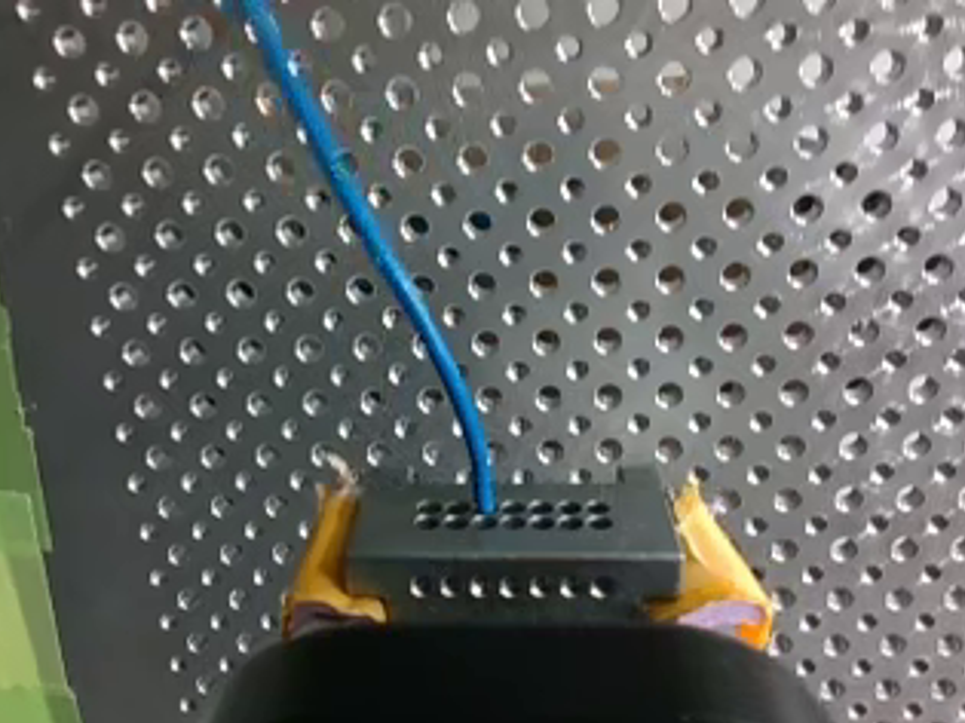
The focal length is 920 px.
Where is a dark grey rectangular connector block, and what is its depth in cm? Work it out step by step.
Position in the image: (574, 556)
Edges: (346, 551), (674, 544)
Size in the image = sqrt((674 - 346)^2 + (551 - 544)^2) = 328 px
Physical size ≈ 4.0 cm
Depth = focal length * physical size / size in the image = 920 * 4.0 / 328 = 11.2 cm
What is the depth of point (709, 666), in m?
0.08
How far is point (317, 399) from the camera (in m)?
0.32
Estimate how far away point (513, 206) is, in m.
0.29
